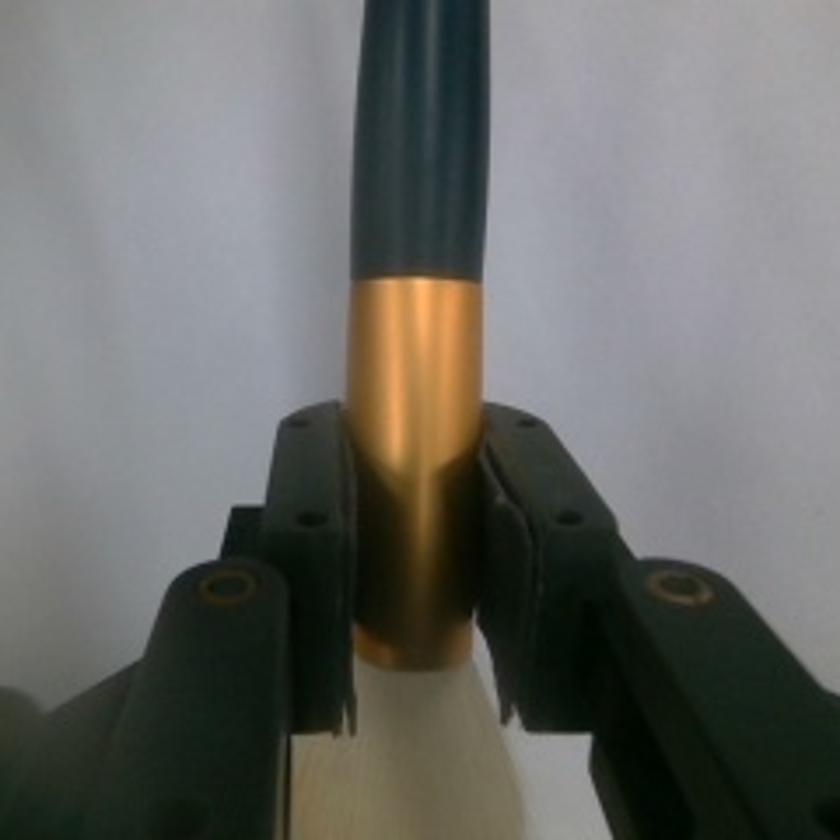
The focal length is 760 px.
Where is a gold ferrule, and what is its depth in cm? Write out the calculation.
Position in the image: (414, 390)
Endpoints: (414, 278), (414, 666)
Apparent size = 666 - 278 = 388 px
Physical size: about 4.2 cm
Depth = focal length * physical size / apparent size = 760 * 4.2 / 388 = 8.2 cm
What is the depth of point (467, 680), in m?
0.157
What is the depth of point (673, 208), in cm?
17.2
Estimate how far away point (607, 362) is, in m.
0.167
